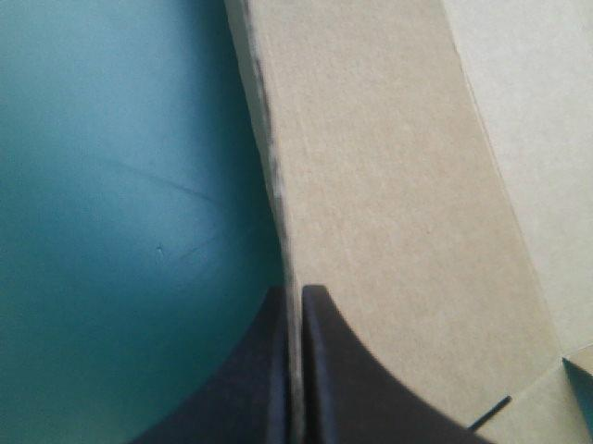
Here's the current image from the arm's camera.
How far into the scene is the spot at <245, 343>, counting from the camera?
Options: 9 centimeters | 17 centimeters
Answer: 9 centimeters
How far from the camera would you say the spot at <54, 380> is?
Options: 23 centimeters | 41 centimeters
Answer: 23 centimeters
If I'm looking through this camera, how far away is the spot at <99, 204>?
Options: 42 centimeters | 72 centimeters | 121 centimeters | 25 centimeters
Answer: 25 centimeters
What distance is the spot at <212, 289> from the camera at?
Options: 37 centimeters | 25 centimeters | 11 centimeters | 17 centimeters
Answer: 25 centimeters
Tell me the distance from the viewpoint to the spot at <167, 258>.
Options: 120 centimeters | 55 centimeters | 11 centimeters | 25 centimeters
Answer: 25 centimeters
